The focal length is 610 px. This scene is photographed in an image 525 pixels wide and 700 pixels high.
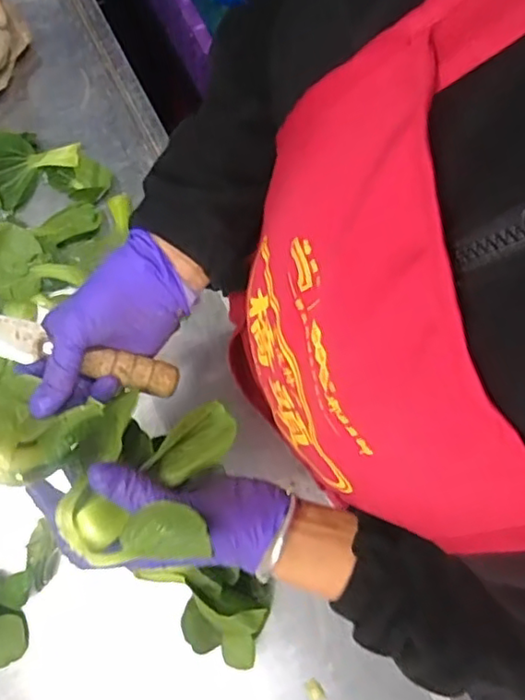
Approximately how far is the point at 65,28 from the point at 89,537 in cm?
58.2

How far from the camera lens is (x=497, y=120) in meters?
0.212

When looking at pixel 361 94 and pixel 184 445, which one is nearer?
pixel 361 94

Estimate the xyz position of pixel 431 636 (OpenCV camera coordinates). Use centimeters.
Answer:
(9.9, 17.0, 37.5)

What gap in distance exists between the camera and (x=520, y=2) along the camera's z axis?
0.197m

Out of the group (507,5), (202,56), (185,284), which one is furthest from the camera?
(202,56)

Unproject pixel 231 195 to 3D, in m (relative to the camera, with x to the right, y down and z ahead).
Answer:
(-0.021, -0.102, 0.402)

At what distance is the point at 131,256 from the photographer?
1.313ft

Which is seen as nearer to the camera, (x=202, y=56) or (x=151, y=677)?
(x=151, y=677)

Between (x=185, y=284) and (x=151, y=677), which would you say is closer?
(x=185, y=284)

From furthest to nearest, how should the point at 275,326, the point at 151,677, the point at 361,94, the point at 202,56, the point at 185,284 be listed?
the point at 202,56
the point at 151,677
the point at 185,284
the point at 275,326
the point at 361,94

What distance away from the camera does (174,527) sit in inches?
14.41

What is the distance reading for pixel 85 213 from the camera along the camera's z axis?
0.635 metres

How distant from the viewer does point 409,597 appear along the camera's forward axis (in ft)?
1.220

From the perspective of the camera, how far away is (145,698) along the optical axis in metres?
0.564

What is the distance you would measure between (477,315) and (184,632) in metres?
0.460

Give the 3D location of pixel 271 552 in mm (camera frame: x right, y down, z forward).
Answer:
(5, 129, 393)

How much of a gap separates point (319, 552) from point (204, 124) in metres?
0.289

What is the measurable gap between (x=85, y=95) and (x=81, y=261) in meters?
0.193

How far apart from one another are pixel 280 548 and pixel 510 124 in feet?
0.924

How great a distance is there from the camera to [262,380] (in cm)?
43.2

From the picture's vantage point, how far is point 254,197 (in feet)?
1.324

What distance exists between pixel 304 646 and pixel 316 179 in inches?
17.93
